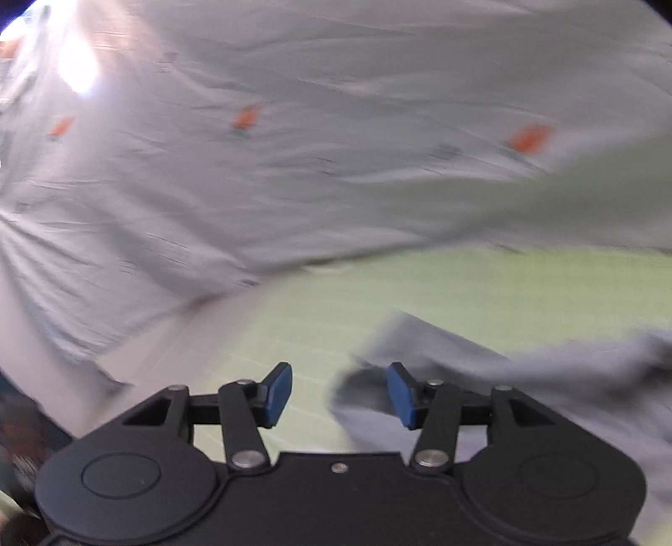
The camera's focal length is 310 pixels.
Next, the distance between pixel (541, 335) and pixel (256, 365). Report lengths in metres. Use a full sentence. Going straight from pixel (541, 335) to pixel (256, 365) covers 0.401 metres.
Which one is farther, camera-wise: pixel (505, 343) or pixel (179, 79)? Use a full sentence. Of pixel (505, 343) and pixel (179, 79), the one with the larger depth is pixel (179, 79).
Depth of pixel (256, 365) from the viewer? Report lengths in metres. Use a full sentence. Pixel (256, 365) is at a depth of 0.465 metres.
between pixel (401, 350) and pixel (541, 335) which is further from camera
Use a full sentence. From the camera's viewpoint, the farther of pixel (401, 350) and pixel (541, 335) is pixel (401, 350).
